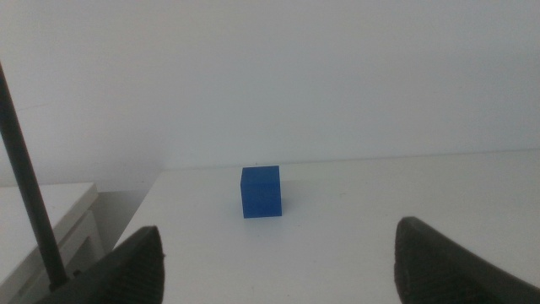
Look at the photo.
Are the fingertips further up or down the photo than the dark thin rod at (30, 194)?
Down.
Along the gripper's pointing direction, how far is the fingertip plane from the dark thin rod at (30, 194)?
26.2 centimeters.
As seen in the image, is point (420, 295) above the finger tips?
No.
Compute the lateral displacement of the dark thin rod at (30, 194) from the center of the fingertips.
Left by 25.6 centimeters.
